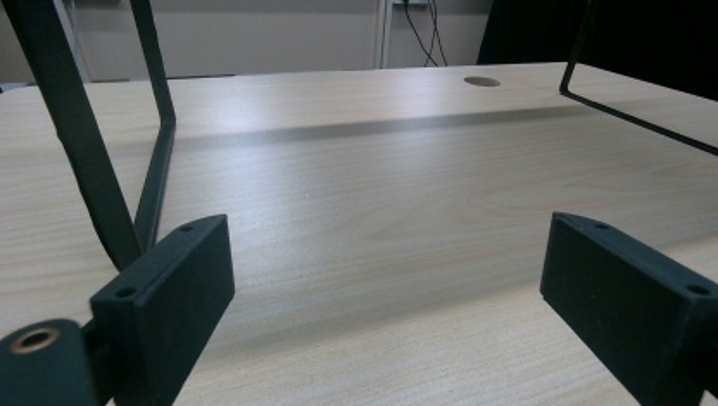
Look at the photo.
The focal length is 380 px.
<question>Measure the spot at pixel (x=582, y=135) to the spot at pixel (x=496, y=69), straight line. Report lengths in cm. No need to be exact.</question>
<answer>approximately 23 centimetres</answer>
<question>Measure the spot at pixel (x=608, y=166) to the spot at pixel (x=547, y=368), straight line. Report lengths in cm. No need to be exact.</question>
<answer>approximately 21 centimetres</answer>
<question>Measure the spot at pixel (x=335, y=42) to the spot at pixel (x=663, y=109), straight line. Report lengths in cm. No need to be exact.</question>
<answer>approximately 134 centimetres</answer>
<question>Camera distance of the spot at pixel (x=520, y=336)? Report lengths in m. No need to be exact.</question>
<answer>approximately 0.15 metres</answer>
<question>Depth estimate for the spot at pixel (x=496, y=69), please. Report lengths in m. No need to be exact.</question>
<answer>approximately 0.53 metres</answer>
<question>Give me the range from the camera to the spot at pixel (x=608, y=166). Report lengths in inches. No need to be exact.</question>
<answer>approximately 11 inches</answer>
